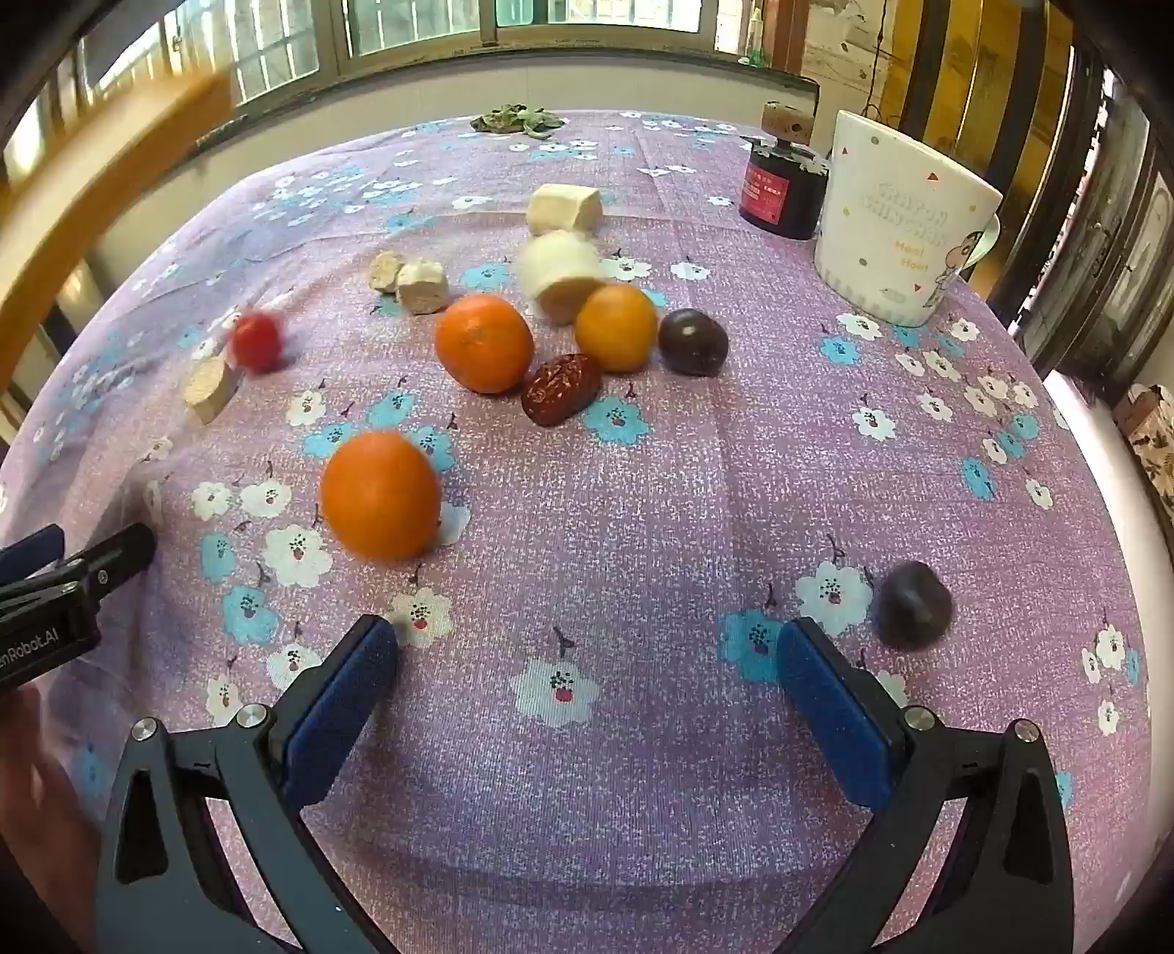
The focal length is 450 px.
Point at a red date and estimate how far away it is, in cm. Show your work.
Pixel: (560, 388)
Edge pixels: (524, 410), (598, 366)
Size in the image = sqrt((598 - 524)**2 + (410 - 366)**2) = 86 px
True size ~ 3.0 cm
Distance from the camera = focal length * true size / size in the image = 450 * 3.0 / 86 = 15.7 cm
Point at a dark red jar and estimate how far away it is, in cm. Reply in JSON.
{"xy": [781, 187], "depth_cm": 21.9}
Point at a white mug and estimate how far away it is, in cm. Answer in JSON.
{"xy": [899, 219], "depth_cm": 14.8}
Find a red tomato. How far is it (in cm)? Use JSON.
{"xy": [257, 340], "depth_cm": 15.0}
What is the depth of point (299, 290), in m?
0.207
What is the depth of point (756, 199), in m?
0.238
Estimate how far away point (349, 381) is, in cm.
16.4
